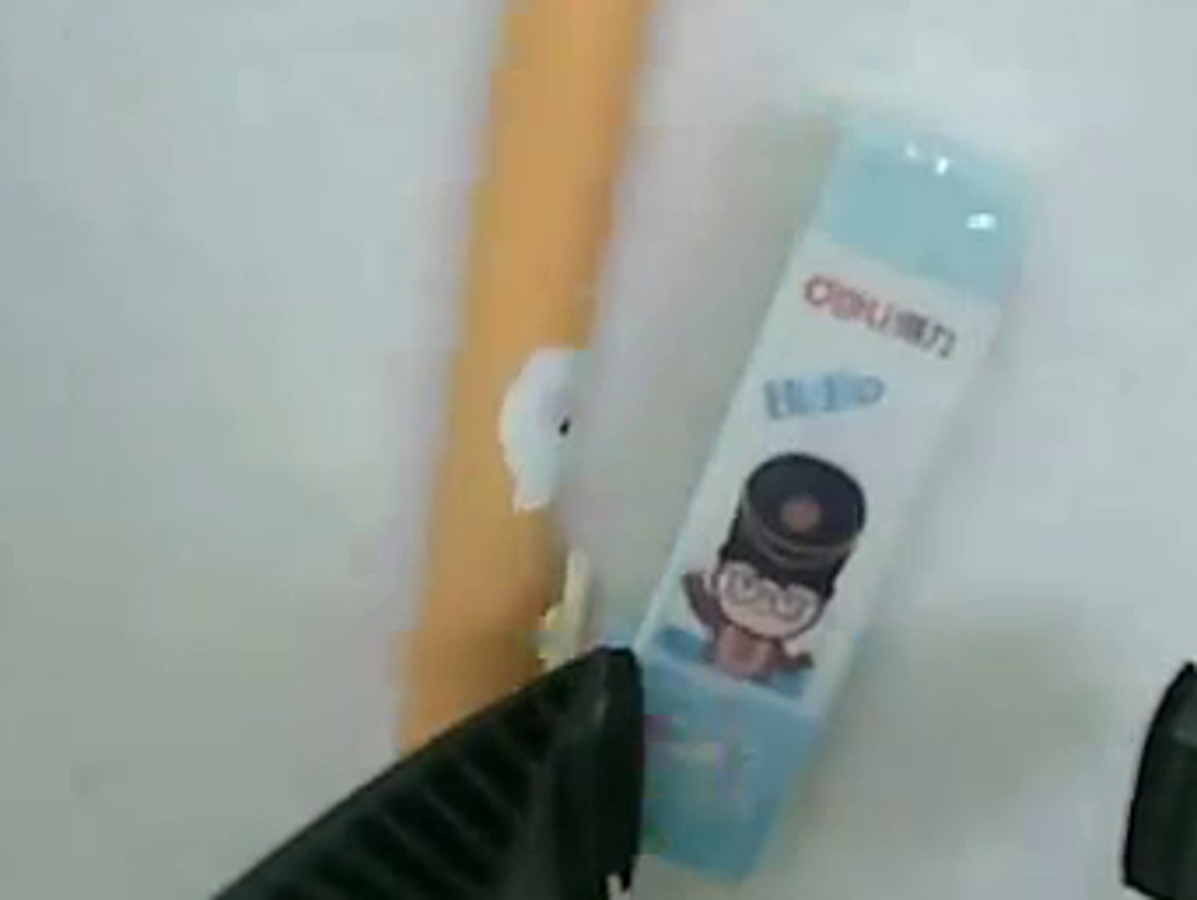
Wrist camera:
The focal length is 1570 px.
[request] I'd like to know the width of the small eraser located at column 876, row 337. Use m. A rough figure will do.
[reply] 0.02 m.
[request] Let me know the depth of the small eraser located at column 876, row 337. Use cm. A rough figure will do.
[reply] 14 cm.
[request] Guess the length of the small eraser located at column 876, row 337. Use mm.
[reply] 70 mm.
